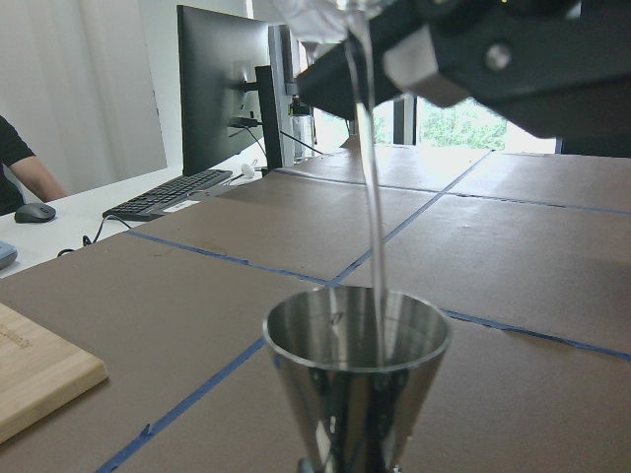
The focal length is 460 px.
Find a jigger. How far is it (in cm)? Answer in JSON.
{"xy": [358, 426], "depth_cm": 19.1}
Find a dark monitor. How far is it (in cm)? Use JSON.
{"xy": [222, 46], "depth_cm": 99.1}
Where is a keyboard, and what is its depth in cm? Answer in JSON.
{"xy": [143, 207], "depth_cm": 116.2}
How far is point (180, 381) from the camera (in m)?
0.39
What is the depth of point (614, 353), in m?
0.39
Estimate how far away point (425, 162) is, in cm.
109.1
